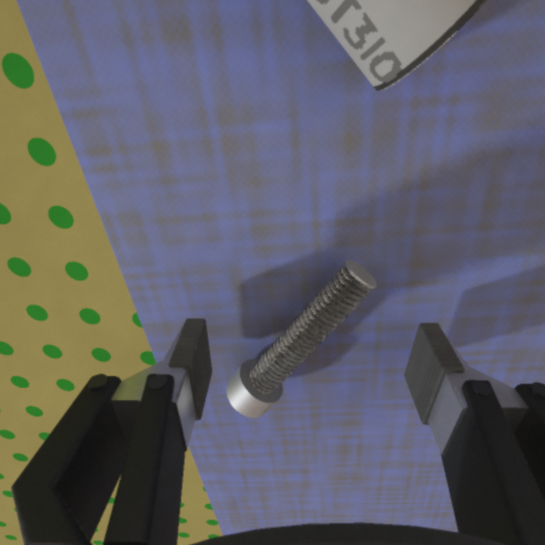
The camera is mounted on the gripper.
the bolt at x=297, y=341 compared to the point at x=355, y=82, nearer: The point at x=355, y=82.
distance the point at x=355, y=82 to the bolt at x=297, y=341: 7.4 cm.
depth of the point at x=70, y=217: 10.7 cm.
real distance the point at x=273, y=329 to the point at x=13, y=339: 10.0 cm.
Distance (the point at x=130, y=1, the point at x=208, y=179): 4.1 cm.
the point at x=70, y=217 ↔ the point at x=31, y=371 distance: 7.8 cm.
